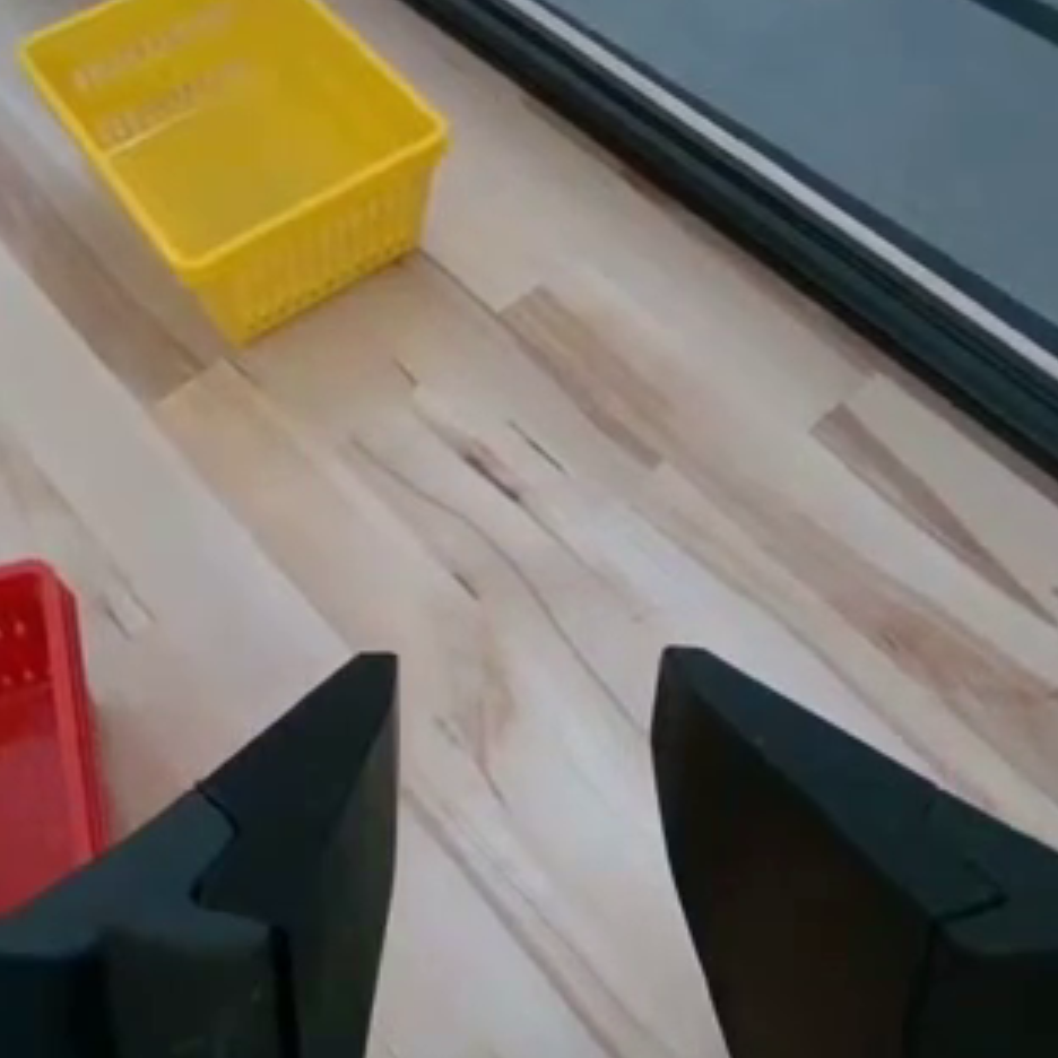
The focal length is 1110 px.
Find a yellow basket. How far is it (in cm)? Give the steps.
Pixel: (259, 137)
Endpoints: (131, 210), (360, 41)
Span in the image = sqrt((360 - 131)^2 + (210 - 41)^2) = 285 px
True span: about 12.2 cm
Depth = focal length * true span / span in the image = 1110 * 12.2 / 285 = 47.5 cm
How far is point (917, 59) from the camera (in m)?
1.75
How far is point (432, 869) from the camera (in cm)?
33.7
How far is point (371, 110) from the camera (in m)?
0.44
